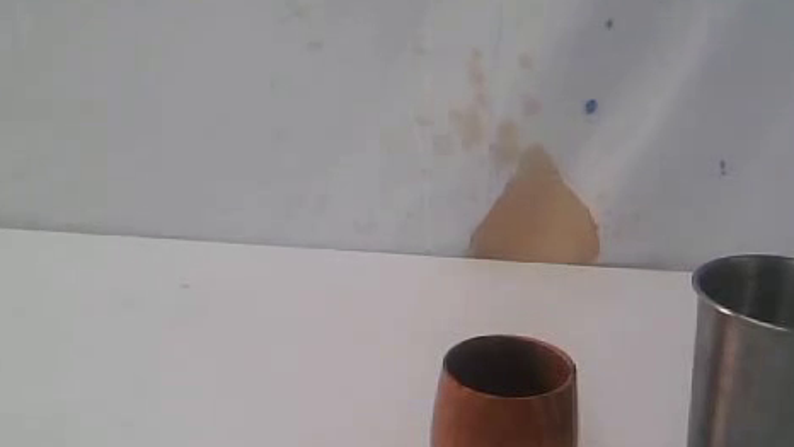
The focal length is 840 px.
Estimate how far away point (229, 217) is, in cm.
72.0
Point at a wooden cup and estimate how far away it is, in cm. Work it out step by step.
Pixel: (505, 425)
Opposite edges: (431, 425), (576, 425)
Size in the image = 576 - 431 = 145 px
True size ≈ 6.9 cm
Depth = focal length * true size / size in the image = 840 * 6.9 / 145 = 40.0 cm
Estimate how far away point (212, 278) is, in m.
0.661
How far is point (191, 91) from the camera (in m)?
0.670
